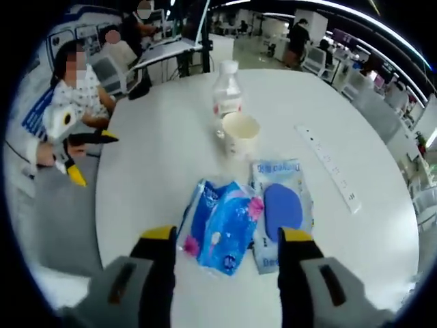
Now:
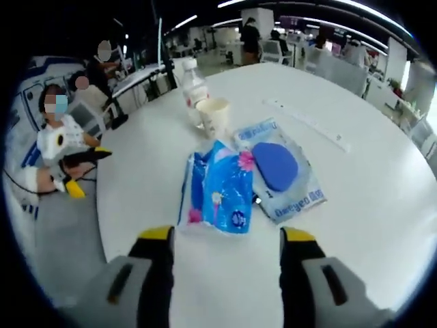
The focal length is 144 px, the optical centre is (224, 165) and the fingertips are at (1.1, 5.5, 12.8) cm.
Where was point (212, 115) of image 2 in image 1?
[236, 140]
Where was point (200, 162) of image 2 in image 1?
[210, 192]
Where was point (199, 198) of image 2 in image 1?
[199, 229]
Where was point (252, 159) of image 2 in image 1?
[262, 208]
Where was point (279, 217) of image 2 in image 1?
[264, 267]
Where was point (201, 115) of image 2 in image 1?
[224, 131]
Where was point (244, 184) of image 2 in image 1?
[245, 232]
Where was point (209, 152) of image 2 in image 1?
[222, 188]
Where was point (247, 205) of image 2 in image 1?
[241, 252]
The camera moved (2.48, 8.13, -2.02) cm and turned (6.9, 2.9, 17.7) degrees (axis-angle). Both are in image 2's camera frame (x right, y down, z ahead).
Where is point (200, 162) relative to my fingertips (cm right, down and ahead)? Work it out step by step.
In image 1: (210, 192)
Lens distortion: small
With the camera's turn undone = (210, 192) rotated by (-6.9, -2.9, -17.7) degrees = (214, 215)
Shift in y = 215 - 162 = 53 px
Pixels from centre = 215 - 165 = 50 px
Depth = (focal length · move down - pixels from centre · move ahead) / shift = (144 · 8.13 - 50 · (-2.02)) / 53 = (1170.72 - (-101)) / 53 = 1271.72 / 53 = 24.0 cm
Right of the camera = (x - centre x) · depth / focal length = (200 - 224) · 24.0 / 144 = -4.0 cm
Down from the camera = (y - centre y) · depth / focal length = (162 - 165) · 24.0 / 144 = -0.5 cm
Offset = (right, down, depth) - fingertips = (-4.0, -0.5, 24.0) - (1.1, 5.5, 12.8) = (-5.1, -6.0, 11.2) cm
Is that point where the fingertips would close? no
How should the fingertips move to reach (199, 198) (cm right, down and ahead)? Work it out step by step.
In image 1: (199, 229)
Lens distortion: too large to triangulate
Depth ≈ 20.6 cm
Right of the camera = (x - centre x) · depth / focal length = (199 - 224) · 20.6 / 144 = -3.6 cm
Down from the camera = (y - centre y) · depth / focal length = (198 - 165) · 20.6 / 144 = 4.7 cm
Offset = (right, down, depth) - fingertips = (-3.6, 4.7, 20.6) - (1.1, 5.5, 12.8) = (-4.7, -0.8, 7.8) cm
Is that point where the fingertips would close? no
